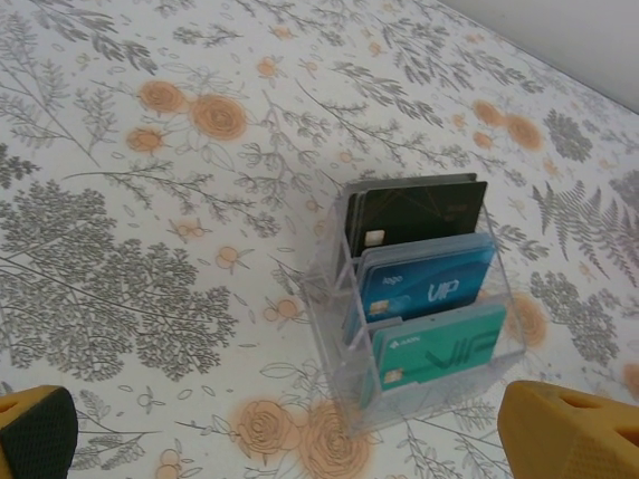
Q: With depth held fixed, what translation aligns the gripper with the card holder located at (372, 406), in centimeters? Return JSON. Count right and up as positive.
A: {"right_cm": 4.5, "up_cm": -9.7}
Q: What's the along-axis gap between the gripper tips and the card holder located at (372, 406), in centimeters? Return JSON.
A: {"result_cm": 9.5}
